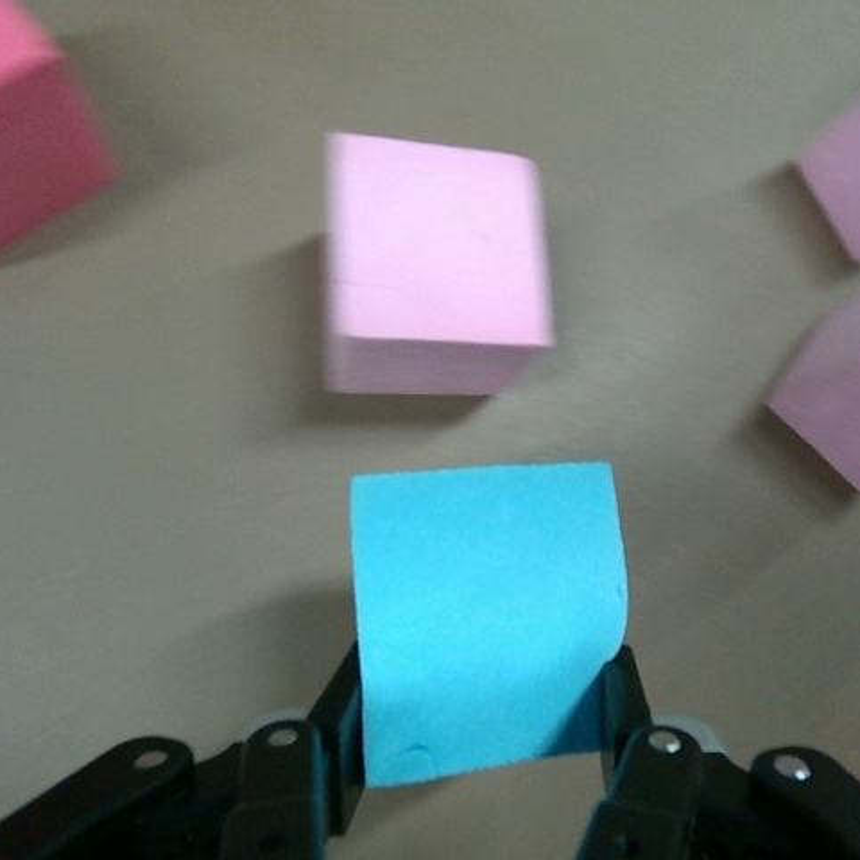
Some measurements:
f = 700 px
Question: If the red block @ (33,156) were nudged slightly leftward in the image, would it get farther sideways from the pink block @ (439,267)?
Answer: yes

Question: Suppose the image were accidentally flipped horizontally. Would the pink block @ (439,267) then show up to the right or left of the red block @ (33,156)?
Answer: left

